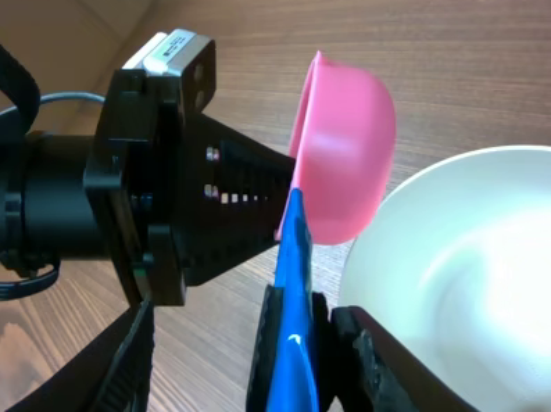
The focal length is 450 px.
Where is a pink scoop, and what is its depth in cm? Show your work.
Location: (343, 128)
Edge pixels: (323, 243), (357, 70)
Apparent span = √((357 − 323)² + (243 − 70)²) = 176 px
Actual span ≈ 6.5 cm
Distance from the camera = focal length × actual span / apparent span = 450 × 6.5 / 176 = 16.6 cm
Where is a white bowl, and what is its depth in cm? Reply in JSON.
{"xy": [522, 264], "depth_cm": 26.3}
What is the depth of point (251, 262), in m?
0.433
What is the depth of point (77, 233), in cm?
17.8
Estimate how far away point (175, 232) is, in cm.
17.0
